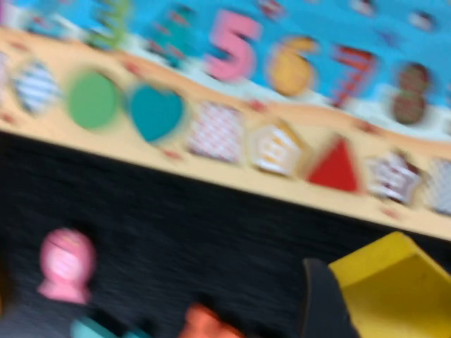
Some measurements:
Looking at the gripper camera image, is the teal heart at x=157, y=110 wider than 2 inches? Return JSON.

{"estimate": false}

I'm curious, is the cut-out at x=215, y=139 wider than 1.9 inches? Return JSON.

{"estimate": false}

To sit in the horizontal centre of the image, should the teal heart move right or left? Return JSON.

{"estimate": "right"}

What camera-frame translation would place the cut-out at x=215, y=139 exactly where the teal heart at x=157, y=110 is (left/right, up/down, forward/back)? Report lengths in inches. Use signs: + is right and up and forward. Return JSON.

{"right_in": -1.4, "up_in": 0.6, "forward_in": -0.4}

